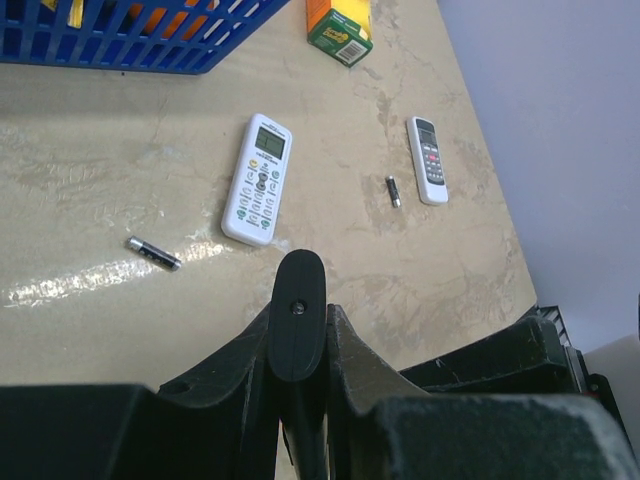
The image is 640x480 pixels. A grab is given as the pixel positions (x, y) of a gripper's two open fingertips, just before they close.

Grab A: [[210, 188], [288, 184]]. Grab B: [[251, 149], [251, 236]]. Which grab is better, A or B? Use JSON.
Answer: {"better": "A", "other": "too_narrow"}

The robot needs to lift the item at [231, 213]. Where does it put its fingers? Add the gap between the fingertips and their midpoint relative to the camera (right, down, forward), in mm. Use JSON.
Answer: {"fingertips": [[220, 165], [283, 196]], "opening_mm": 70, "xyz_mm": [-71, -60, 381]}

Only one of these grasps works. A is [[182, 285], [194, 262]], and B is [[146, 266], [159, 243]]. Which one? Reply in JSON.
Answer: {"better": "B", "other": "misses"}

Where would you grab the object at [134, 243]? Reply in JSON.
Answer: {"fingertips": [[143, 271], [161, 238]]}

